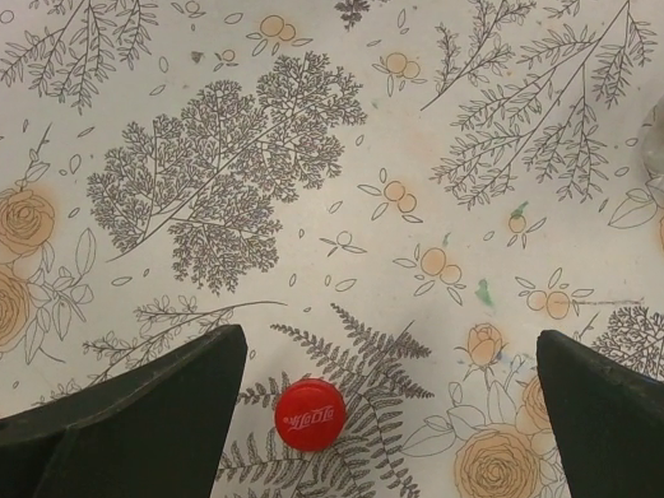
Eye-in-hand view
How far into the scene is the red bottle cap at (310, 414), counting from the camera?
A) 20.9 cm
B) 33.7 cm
A
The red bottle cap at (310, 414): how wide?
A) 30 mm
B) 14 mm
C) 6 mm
A
